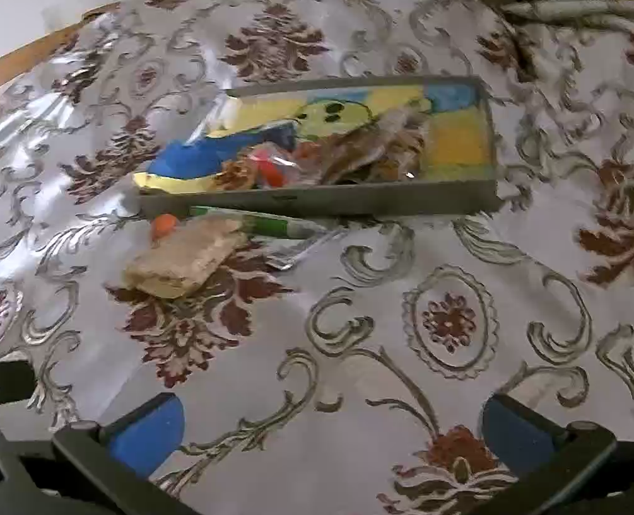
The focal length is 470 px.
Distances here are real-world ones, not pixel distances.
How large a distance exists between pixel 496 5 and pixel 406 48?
30.3 centimetres

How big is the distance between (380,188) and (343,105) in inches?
9.45

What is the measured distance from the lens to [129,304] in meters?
0.353

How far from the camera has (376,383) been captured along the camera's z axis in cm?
26.2

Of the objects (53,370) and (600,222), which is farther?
(600,222)

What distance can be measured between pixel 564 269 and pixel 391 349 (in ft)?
0.451

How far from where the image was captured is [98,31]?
82.5 cm

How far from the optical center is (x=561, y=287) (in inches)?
10.87

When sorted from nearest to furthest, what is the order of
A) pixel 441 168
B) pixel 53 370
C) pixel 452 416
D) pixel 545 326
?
pixel 452 416 → pixel 545 326 → pixel 53 370 → pixel 441 168

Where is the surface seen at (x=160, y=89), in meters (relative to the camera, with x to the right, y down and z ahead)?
(-0.234, -0.253, 0.641)

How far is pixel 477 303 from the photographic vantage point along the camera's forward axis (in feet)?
0.942

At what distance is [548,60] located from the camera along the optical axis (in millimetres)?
564

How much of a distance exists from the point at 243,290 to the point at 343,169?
0.471ft

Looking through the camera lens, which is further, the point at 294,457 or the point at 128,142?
the point at 128,142

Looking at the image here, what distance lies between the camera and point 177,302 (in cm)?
34.8

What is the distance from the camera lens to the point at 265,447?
0.808 feet

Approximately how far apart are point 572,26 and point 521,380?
59.7 cm

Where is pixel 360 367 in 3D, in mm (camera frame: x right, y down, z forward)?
(26, 65, 274)

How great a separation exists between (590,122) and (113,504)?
0.502 m

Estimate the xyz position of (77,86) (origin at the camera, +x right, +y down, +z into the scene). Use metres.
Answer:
(-0.420, -0.306, 0.708)

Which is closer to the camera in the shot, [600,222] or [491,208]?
[600,222]

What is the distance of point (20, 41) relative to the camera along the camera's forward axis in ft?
3.730

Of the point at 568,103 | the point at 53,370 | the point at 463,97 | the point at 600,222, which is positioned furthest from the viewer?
the point at 463,97
